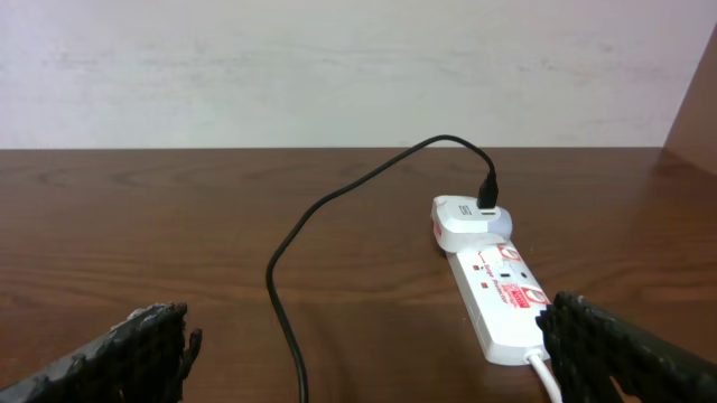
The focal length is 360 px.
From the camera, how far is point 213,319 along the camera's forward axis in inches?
12.04

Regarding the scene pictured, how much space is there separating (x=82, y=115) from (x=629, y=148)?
920mm

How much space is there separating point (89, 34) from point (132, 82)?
3.19 inches

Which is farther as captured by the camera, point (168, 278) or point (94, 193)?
point (94, 193)

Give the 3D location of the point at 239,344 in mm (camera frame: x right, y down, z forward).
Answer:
(-91, 114, 285)

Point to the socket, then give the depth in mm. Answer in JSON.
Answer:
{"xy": [500, 293], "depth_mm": 299}

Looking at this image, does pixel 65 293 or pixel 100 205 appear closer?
pixel 65 293

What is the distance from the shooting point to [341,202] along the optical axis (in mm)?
469

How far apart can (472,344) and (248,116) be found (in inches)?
18.72

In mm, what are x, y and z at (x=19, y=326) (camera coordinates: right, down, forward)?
(-278, 105, 298)

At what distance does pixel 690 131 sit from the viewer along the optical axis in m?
0.583

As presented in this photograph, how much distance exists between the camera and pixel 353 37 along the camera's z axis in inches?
20.98

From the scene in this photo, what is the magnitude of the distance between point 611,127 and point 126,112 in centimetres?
80.3

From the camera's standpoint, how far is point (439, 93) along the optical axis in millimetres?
577

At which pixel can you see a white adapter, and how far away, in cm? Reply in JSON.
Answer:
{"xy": [468, 218], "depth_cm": 33.8}

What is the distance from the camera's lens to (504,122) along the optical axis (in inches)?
23.70

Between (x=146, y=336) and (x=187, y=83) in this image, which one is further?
(x=187, y=83)

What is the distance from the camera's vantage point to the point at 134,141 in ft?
1.996

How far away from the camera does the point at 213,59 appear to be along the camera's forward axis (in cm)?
54.6

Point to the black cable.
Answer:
(288,326)
